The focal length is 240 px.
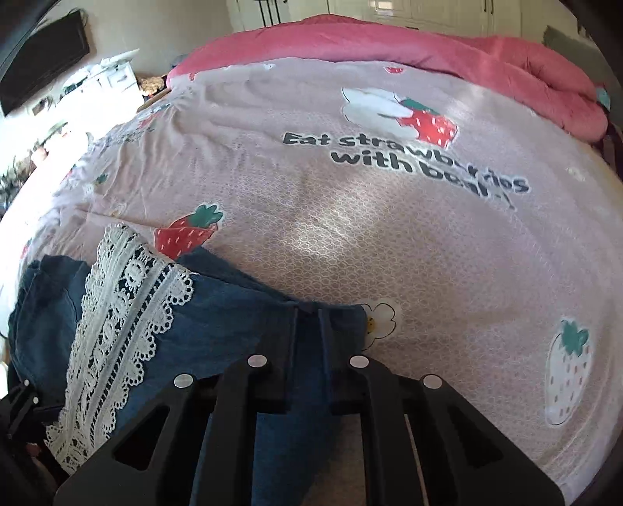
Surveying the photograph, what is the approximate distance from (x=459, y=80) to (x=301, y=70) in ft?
1.082

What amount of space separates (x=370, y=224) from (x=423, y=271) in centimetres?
4.7

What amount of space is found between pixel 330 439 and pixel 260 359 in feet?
0.164

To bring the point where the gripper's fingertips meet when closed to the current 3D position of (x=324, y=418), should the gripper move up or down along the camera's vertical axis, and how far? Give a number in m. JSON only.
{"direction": "down", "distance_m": 0.029}

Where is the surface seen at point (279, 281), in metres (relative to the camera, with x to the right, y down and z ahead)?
(-0.017, 0.015, 0.139)

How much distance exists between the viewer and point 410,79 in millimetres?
301

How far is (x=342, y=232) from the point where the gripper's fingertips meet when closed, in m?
0.059

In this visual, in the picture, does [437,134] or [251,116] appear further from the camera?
[251,116]

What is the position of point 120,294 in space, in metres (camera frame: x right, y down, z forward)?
(-0.108, 0.021, 0.104)

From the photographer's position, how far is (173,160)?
0.246 m

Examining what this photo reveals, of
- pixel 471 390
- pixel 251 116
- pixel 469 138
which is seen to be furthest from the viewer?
pixel 251 116

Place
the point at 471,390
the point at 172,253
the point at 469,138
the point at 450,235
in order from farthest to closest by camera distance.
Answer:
the point at 469,138
the point at 172,253
the point at 450,235
the point at 471,390

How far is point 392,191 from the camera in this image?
0.165 m

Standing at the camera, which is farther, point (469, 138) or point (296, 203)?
point (469, 138)

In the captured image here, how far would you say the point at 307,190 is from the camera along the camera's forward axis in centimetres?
17.7

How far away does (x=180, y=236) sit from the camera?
0.173m

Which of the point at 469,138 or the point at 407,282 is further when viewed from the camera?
the point at 469,138

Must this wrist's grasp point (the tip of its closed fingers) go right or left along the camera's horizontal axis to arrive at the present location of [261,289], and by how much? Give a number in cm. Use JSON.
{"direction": "left", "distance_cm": 2.8}

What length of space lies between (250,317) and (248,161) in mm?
164

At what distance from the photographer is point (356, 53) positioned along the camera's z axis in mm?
389

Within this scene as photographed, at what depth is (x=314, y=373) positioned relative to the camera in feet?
0.297

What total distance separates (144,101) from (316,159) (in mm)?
1760

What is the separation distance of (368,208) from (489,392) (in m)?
0.138

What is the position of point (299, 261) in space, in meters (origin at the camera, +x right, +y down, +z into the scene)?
(-0.006, 0.003, 0.144)

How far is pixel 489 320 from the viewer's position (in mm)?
101

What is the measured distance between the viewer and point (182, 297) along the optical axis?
0.349ft

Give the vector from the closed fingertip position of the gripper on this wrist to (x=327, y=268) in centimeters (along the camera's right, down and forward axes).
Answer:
(1.0, -3.0, 0.9)
